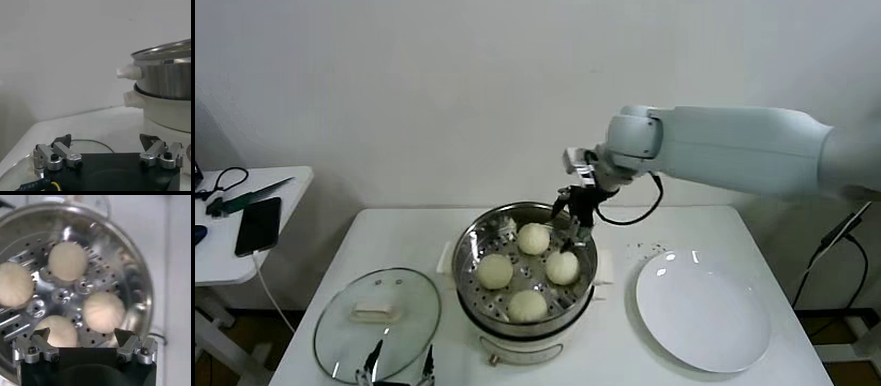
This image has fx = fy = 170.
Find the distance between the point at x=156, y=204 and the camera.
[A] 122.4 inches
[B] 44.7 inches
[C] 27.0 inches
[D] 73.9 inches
[C] 27.0 inches
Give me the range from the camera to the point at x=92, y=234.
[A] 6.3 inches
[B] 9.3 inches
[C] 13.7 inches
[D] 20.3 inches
[C] 13.7 inches
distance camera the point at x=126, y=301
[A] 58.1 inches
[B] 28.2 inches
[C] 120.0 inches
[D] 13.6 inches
[D] 13.6 inches
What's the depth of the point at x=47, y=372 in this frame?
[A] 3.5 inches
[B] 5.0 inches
[B] 5.0 inches
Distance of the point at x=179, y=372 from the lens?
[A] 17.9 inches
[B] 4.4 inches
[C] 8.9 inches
[A] 17.9 inches
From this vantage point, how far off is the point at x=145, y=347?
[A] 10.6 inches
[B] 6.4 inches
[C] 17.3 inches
[B] 6.4 inches
